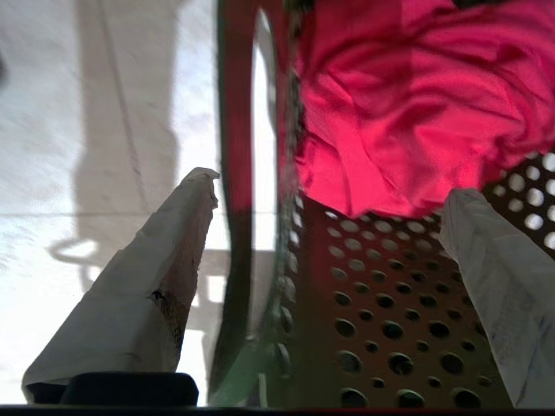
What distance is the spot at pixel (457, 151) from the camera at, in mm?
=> The distance from the camera to the spot at pixel (457, 151) is 240 millimetres.
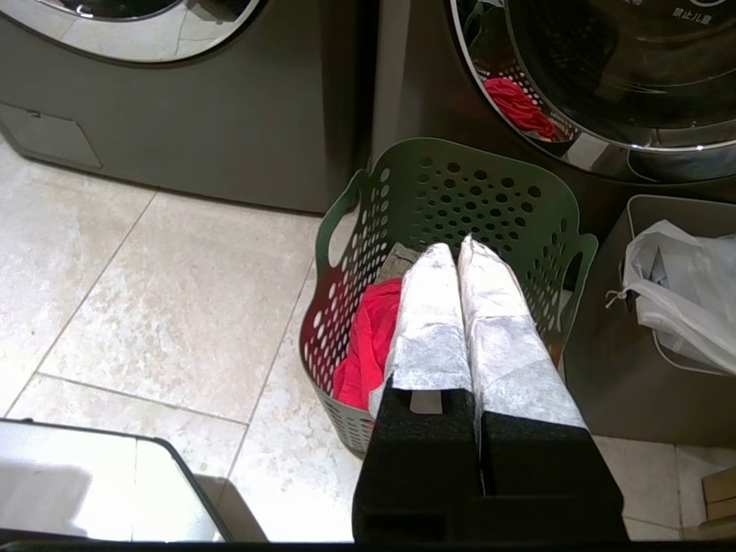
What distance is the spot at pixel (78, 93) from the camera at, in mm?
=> The distance from the camera to the spot at pixel (78, 93) is 820 millimetres.
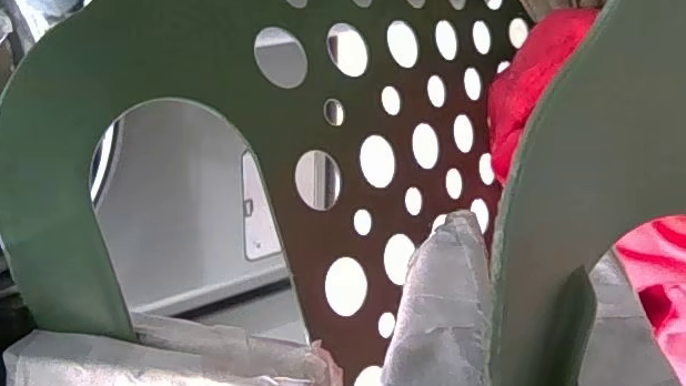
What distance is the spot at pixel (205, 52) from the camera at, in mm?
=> The distance from the camera to the spot at pixel (205, 52) is 203 millimetres.
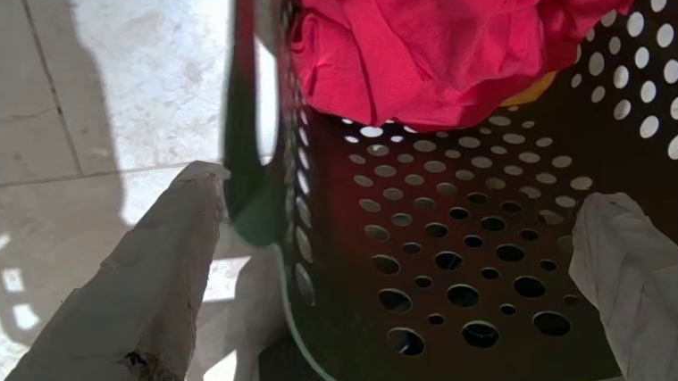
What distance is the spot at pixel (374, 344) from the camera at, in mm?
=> The distance from the camera to the spot at pixel (374, 344) is 273 millimetres.
